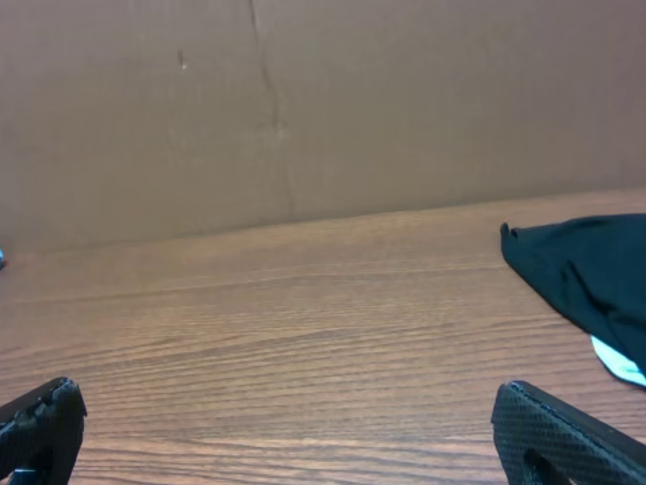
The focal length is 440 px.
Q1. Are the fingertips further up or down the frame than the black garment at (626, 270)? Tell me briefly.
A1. The fingertips are further down in the frame.

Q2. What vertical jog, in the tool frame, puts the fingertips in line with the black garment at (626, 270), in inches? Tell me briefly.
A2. You'd move 4.2 in down.

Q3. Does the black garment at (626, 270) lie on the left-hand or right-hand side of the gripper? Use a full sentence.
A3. The lateral correction needed for the black garment at (626, 270) is to the right.

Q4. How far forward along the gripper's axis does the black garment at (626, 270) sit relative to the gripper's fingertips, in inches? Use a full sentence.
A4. The approach depth from the fingertips to the black garment at (626, 270) is about 10.3 in.

